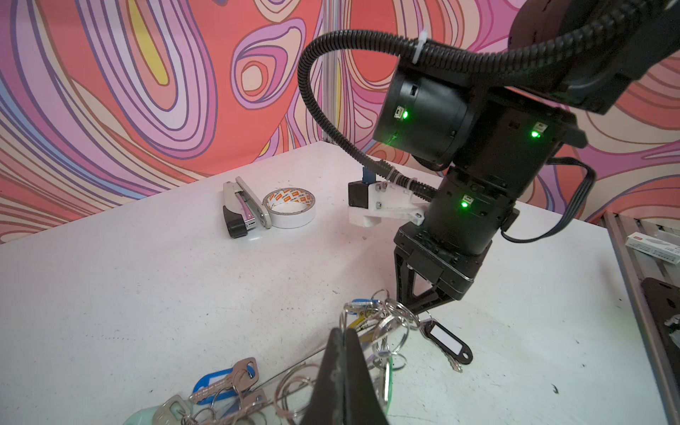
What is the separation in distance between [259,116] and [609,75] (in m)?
0.638

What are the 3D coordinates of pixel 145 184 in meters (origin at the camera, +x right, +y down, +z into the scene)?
(-0.396, -0.045, 0.478)

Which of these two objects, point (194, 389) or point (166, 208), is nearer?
point (194, 389)

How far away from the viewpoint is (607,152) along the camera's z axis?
44.7 centimetres

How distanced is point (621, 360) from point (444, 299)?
203 mm

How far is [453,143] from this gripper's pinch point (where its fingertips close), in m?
0.134

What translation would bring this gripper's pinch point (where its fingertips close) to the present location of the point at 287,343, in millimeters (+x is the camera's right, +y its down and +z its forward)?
(-54, 74, 143)

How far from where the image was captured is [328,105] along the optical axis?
78.9cm

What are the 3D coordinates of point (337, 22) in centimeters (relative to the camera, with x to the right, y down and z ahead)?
(-1.5, -49.9, 68.4)

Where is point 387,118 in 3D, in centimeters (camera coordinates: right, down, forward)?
(3.0, -5.6, 16.0)

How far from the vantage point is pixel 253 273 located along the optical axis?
310 millimetres

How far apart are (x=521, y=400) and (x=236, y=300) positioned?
29.1cm

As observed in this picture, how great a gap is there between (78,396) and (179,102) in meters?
0.463

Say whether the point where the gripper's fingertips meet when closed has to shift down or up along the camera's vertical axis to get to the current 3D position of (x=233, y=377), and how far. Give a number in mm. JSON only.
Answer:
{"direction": "down", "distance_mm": 87}

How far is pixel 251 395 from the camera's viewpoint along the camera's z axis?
200 mm

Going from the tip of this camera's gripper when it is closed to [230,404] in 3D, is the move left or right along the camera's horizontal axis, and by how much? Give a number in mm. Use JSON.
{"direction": "left", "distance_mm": 91}

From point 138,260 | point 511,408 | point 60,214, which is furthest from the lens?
point 60,214

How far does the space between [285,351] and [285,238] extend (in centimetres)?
16.7

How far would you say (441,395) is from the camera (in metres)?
0.206

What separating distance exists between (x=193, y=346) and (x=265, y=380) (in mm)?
81

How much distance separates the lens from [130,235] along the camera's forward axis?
14.19 inches

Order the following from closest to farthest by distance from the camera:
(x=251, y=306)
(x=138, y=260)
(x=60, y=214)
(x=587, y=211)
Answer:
(x=251, y=306) < (x=138, y=260) < (x=60, y=214) < (x=587, y=211)

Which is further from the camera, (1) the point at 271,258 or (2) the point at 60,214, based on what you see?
(2) the point at 60,214

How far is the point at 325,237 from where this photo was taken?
37.7 cm

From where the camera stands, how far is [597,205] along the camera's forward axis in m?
0.485

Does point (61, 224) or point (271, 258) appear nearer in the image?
point (271, 258)

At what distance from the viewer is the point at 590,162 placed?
467 mm
